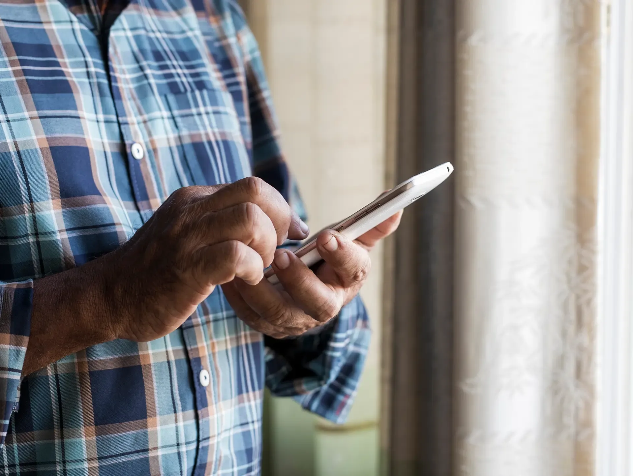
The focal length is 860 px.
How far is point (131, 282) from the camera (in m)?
0.52
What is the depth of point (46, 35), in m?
0.62
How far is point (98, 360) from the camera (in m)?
0.59
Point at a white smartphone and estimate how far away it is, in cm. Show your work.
Position in the image: (376, 211)
Edges: (266, 277), (451, 166)
Span in pixels = √((451 − 266)² + (277 − 166)²) = 216 px
Real span ≈ 14.0 cm
Distance = focal length × real span / span in pixels = 860 × 14.0 / 216 = 55.7 cm
